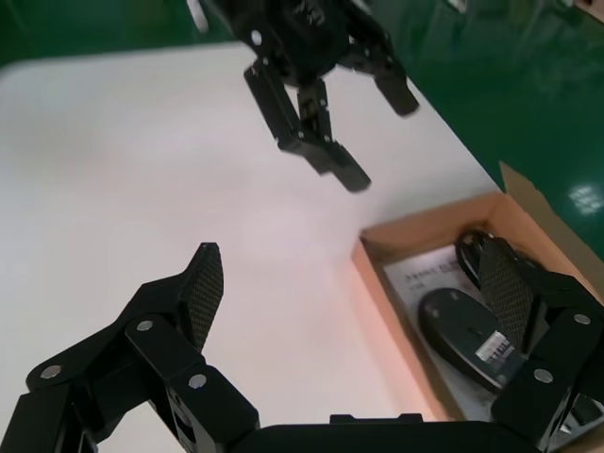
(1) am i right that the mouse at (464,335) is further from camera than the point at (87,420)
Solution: yes
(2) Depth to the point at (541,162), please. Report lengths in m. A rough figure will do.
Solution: I'd say 1.74 m.
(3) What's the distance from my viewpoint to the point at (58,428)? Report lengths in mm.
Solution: That's 76 mm.
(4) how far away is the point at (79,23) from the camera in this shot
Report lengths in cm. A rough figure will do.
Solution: Approximately 204 cm.
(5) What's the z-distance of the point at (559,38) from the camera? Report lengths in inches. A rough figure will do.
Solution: Approximately 98 in.
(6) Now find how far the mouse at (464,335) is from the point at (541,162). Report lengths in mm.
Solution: Approximately 1684 mm.
